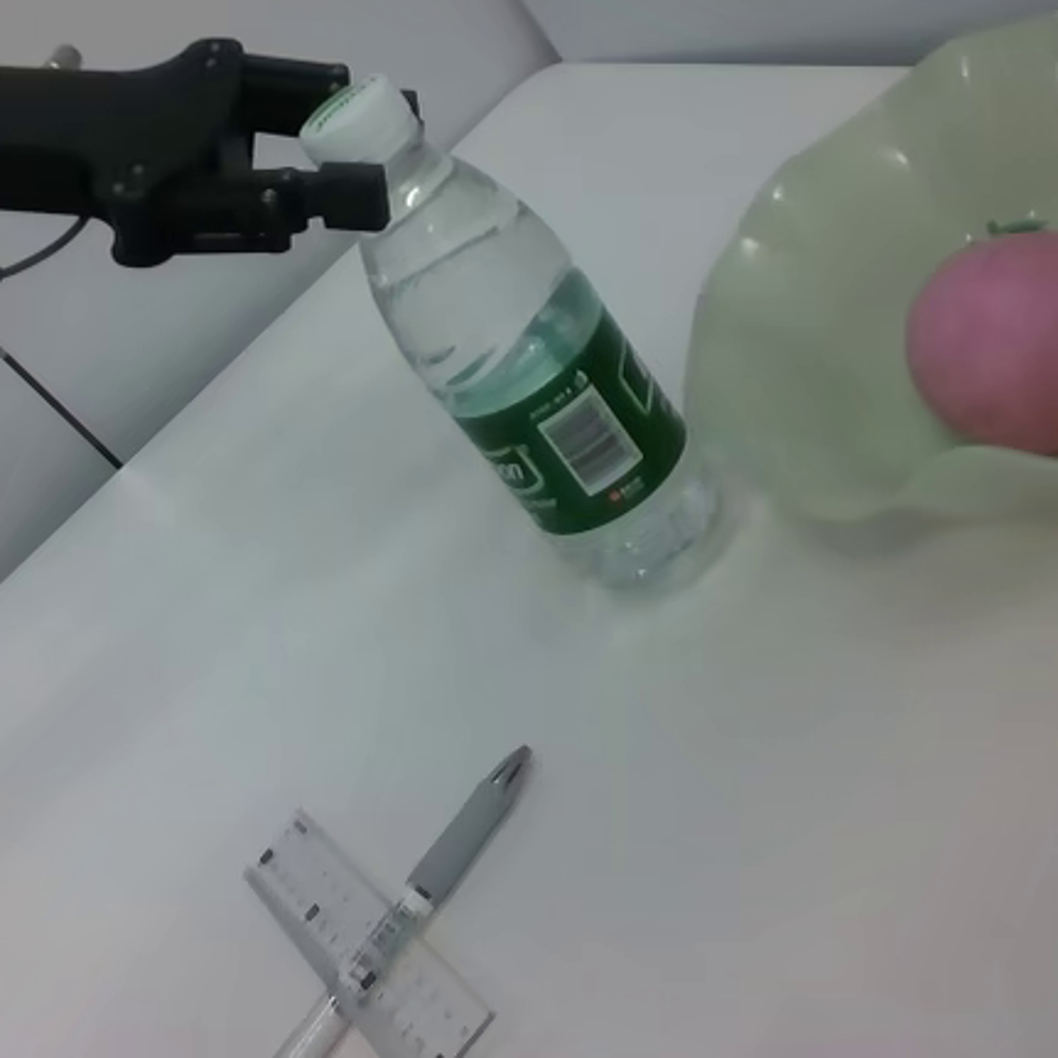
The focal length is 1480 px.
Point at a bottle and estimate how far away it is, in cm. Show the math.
Location: (509, 335)
Edges: (334, 97), (673, 560)
Apparent size = √((673 - 334)² + (560 - 97)²) = 574 px
Real size ≈ 17.4 cm
Distance = focal length × real size / apparent size = 1480 × 17.4 / 574 = 44.9 cm
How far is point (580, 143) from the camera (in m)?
0.782
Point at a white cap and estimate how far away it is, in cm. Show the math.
Location: (366, 123)
Edges: (316, 162), (404, 96)
Apparent size = √((404 - 316)² + (162 - 96)²) = 110 px
Real size ≈ 3.0 cm
Distance = focal length × real size / apparent size = 1480 × 3.0 / 110 = 40.4 cm
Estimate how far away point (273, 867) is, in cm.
50.3
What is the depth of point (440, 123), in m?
0.886
